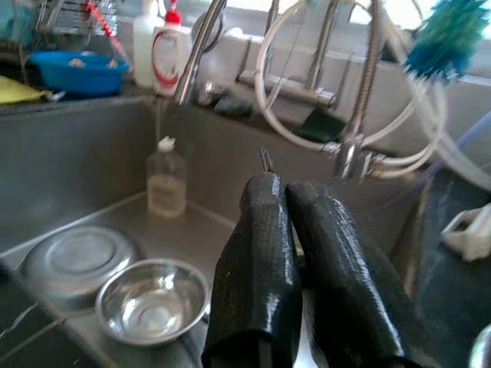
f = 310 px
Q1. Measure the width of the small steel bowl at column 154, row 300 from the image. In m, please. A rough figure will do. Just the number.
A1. 0.15

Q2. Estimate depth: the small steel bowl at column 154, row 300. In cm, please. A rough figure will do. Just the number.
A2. 46

